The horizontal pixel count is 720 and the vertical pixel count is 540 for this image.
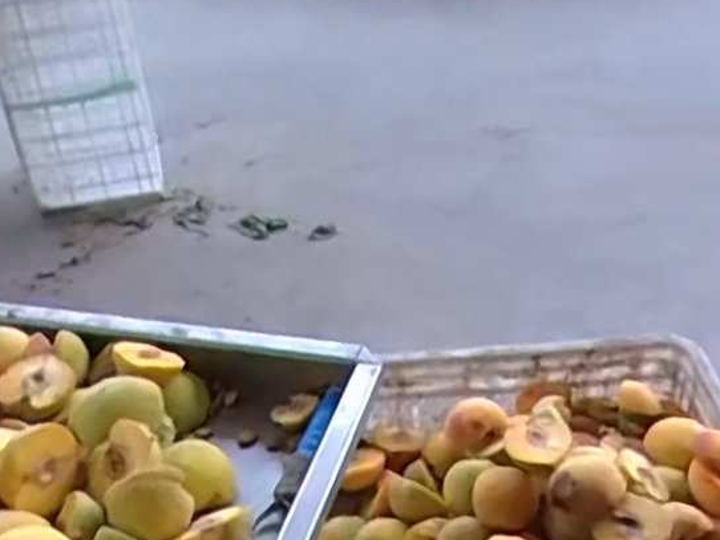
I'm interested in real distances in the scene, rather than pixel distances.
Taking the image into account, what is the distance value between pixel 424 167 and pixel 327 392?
0.932 meters

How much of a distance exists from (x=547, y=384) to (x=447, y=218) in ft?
2.376

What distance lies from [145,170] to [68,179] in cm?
13.8

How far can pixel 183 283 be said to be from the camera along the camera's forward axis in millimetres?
1557

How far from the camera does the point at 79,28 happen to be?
5.019 ft

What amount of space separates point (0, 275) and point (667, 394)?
4.199ft

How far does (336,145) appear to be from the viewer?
161.8 centimetres

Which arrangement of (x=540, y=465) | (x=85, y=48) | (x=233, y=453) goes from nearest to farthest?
(x=233, y=453), (x=540, y=465), (x=85, y=48)

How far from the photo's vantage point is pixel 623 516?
719mm

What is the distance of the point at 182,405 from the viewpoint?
0.699 metres

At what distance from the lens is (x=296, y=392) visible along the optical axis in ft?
2.336

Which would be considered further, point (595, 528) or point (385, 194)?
point (385, 194)

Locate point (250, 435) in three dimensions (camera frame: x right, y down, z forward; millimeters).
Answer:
(-86, 130, 688)

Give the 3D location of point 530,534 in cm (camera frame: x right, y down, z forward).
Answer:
(15.0, 23.1, 75.4)

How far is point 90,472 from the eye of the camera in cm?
62.6

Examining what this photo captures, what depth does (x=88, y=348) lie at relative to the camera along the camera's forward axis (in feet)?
2.439

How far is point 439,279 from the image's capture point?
162.2 cm

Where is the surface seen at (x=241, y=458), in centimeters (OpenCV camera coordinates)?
(-9.3, 14.8, 68.8)

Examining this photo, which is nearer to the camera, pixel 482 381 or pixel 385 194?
pixel 482 381

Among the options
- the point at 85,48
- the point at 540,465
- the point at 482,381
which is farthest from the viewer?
the point at 85,48

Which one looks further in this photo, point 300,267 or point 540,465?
point 300,267

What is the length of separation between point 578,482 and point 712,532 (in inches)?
4.71

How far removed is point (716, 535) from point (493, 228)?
2.994ft
